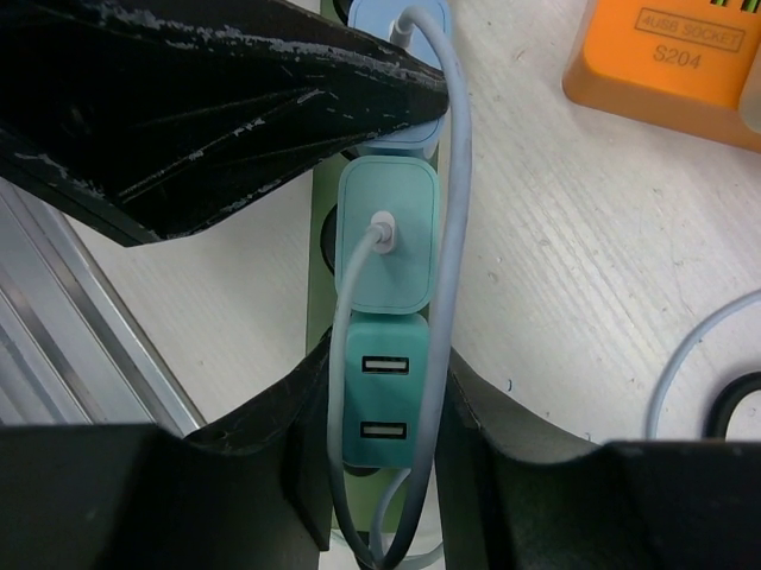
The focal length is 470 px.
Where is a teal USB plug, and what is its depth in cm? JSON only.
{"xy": [387, 347], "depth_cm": 12.4}
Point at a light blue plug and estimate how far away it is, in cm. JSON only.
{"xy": [378, 23], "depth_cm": 11.9}
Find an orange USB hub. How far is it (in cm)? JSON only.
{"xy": [656, 62], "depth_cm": 15.3}
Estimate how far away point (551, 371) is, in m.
0.195
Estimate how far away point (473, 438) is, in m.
0.072
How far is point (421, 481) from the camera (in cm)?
10.9
